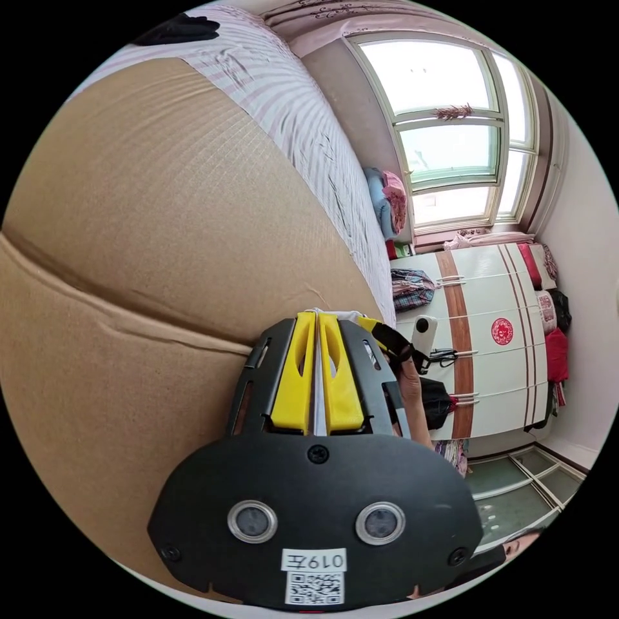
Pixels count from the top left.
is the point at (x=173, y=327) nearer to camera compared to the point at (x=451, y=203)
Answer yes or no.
yes

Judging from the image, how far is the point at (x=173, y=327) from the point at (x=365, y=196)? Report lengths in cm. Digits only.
168.1

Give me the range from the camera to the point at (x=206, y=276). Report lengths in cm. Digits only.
12.6

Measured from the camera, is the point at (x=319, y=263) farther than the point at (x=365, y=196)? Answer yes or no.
no

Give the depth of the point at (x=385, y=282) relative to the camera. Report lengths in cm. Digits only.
160.2

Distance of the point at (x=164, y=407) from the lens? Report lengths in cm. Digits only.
8.6

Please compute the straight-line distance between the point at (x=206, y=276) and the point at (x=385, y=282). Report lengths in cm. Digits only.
168.7

